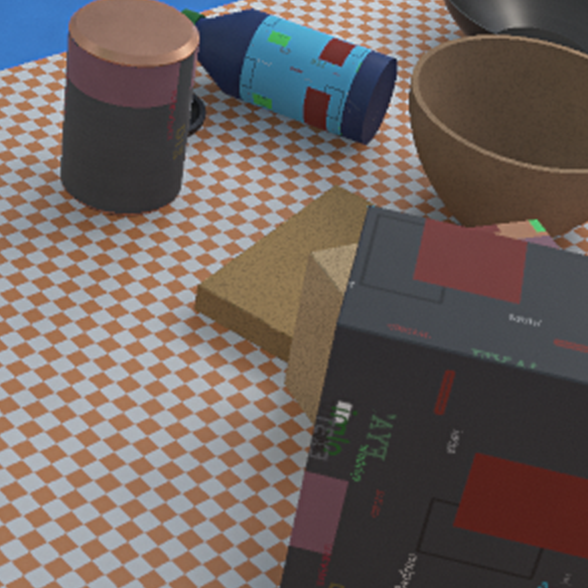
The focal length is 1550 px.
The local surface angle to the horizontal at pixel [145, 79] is 90°.
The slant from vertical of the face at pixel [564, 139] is 31°.
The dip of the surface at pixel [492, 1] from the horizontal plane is 36°.
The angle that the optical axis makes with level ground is 38°.
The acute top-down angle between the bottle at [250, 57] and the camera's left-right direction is 24°.
